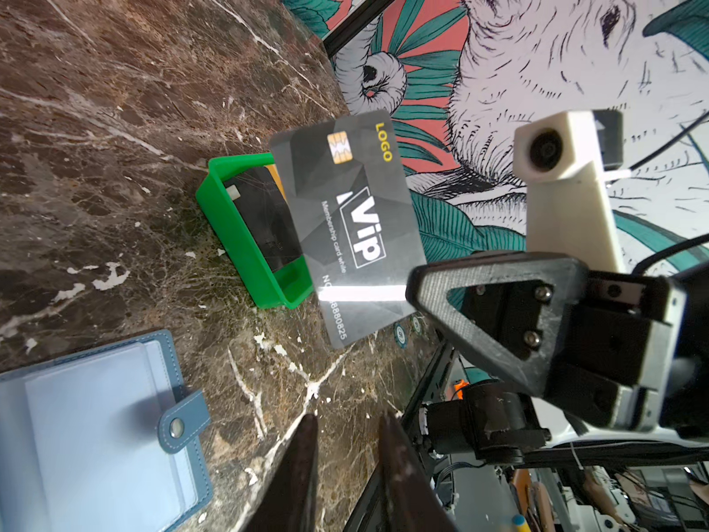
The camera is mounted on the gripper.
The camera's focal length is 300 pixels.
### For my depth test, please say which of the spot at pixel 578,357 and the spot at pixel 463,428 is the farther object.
the spot at pixel 463,428

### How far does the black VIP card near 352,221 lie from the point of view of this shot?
127 mm

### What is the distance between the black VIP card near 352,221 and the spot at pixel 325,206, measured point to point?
13 mm

